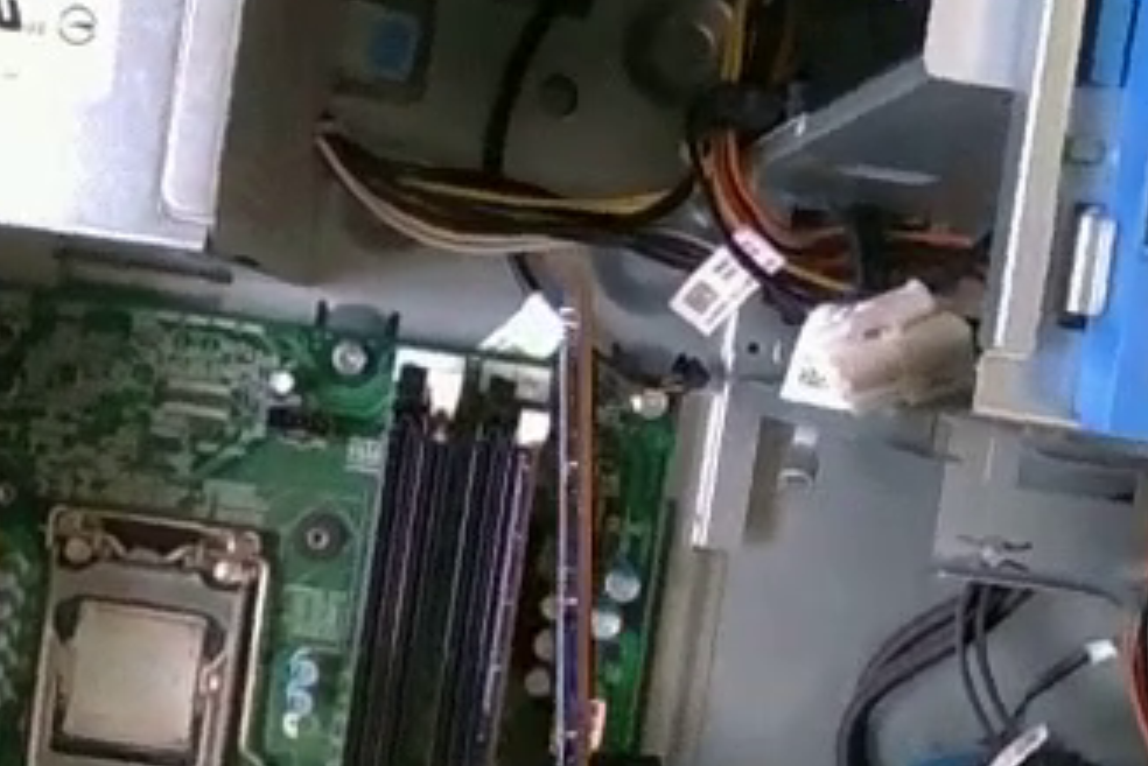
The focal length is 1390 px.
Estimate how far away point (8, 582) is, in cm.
32.1
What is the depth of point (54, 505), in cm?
32.9
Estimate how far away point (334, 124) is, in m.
0.316
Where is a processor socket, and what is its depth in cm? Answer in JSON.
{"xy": [152, 645], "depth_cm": 32.6}
